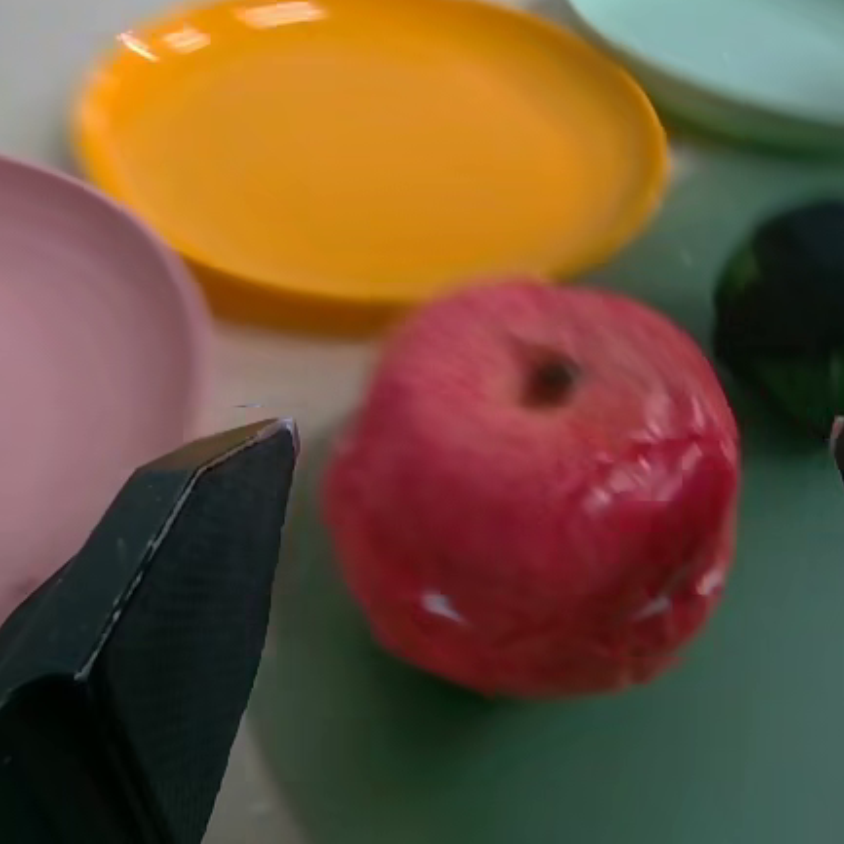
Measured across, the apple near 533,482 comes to 0.07 m.
